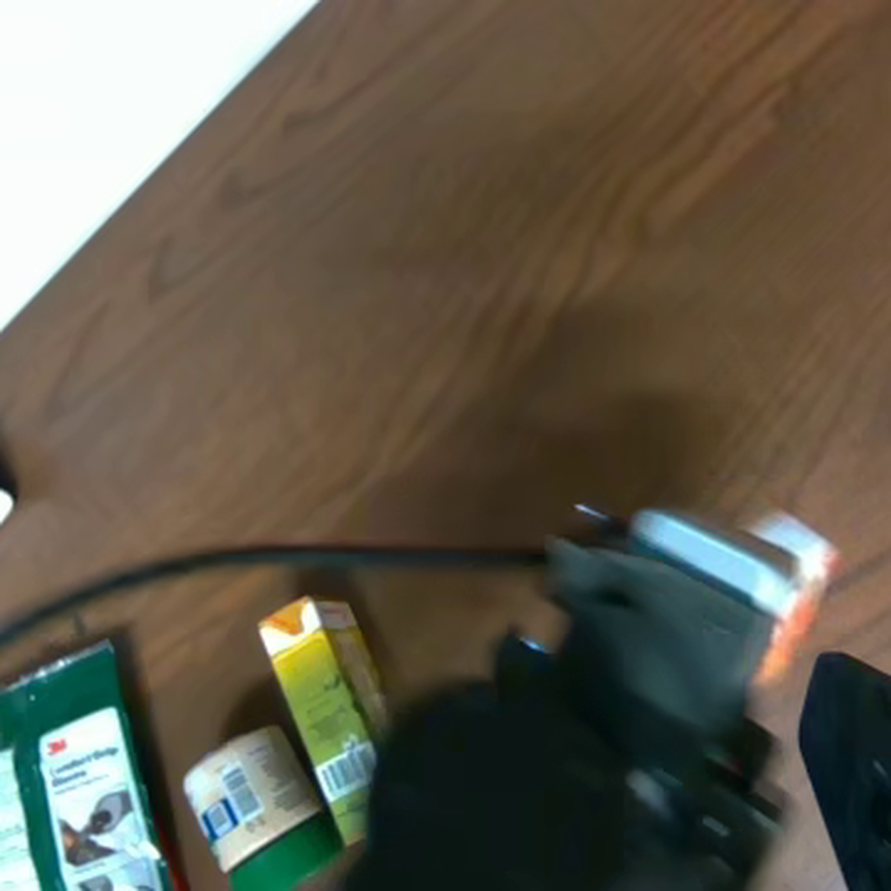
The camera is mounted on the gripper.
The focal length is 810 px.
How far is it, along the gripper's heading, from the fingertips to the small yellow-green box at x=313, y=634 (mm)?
304 millimeters
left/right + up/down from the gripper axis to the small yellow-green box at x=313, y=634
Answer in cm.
left by 4.0 centimeters / down by 22.2 centimeters
